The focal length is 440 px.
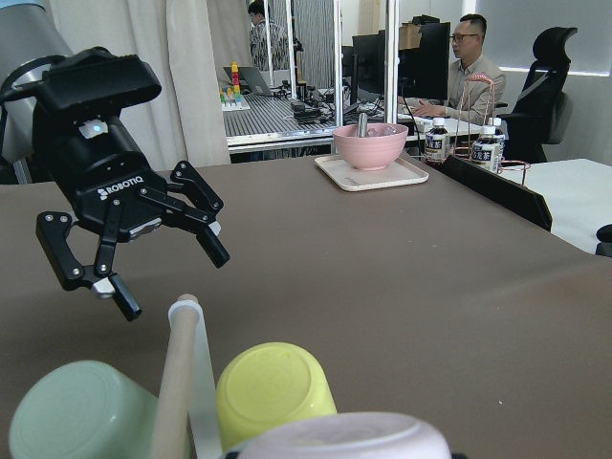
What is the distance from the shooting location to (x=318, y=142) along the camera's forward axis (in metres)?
1.936

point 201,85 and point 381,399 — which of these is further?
point 201,85

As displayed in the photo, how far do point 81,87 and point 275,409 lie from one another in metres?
0.250

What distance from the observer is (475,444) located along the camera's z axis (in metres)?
0.370

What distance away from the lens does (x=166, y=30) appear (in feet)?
5.490

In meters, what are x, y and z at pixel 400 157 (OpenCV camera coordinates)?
(0.264, -0.201, 1.257)

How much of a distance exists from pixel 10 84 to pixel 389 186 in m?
0.803

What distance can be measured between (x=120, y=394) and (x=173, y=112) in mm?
1712

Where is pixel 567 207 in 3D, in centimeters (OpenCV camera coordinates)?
(64.8, -5.0, 109.9)

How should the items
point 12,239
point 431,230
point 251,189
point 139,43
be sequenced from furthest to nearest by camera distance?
point 139,43 > point 251,189 > point 12,239 > point 431,230

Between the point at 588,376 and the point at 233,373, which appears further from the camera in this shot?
the point at 588,376

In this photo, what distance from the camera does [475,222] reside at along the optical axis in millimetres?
804

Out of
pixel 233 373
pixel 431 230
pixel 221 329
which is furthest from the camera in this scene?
pixel 431 230

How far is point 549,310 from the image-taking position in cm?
54.0

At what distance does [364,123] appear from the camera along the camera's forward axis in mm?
1209

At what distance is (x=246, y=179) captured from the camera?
115.2 cm

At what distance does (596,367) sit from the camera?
0.444m

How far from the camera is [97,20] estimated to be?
165.4 centimetres

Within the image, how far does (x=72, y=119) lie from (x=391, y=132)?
99.9cm

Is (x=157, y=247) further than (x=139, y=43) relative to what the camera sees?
No

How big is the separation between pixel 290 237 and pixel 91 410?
585 millimetres

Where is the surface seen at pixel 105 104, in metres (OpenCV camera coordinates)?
(-0.146, -0.089, 0.320)

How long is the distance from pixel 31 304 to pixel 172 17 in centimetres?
137.4
